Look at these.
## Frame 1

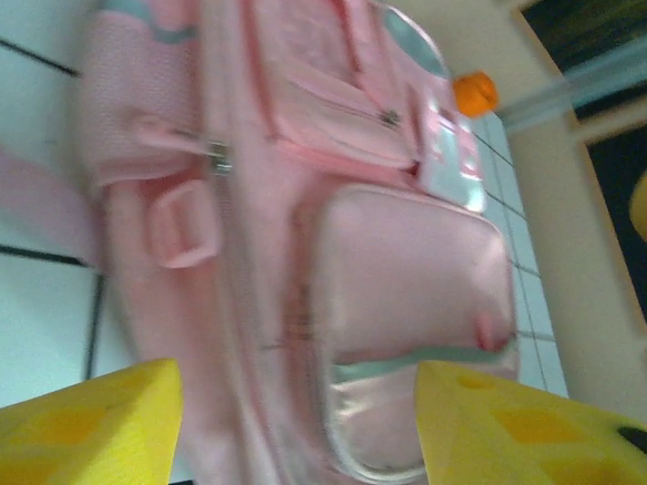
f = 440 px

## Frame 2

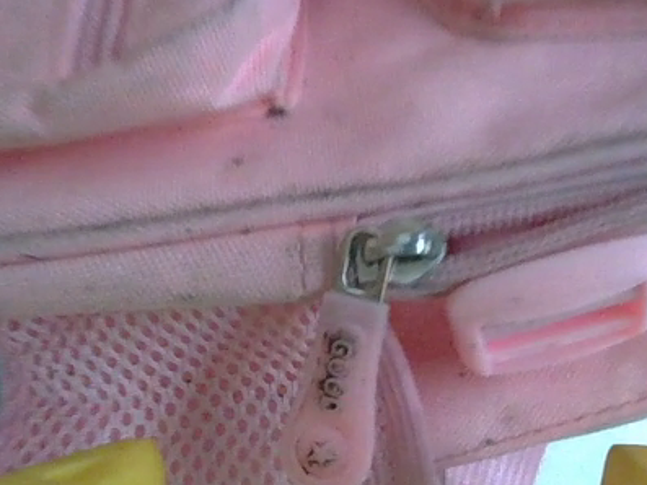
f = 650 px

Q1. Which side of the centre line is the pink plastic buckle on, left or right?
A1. right

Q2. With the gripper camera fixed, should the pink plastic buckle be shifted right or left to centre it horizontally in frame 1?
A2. right

